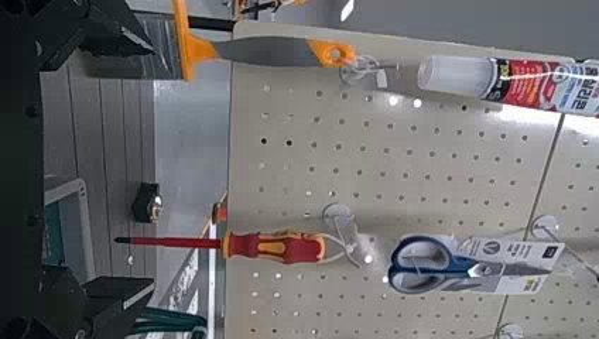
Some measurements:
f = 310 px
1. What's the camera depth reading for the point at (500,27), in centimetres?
around 238.2 cm
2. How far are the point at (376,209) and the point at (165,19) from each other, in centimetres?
around 29.8 cm
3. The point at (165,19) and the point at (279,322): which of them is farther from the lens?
the point at (279,322)
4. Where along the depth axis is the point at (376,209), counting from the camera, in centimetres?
around 38.4 cm
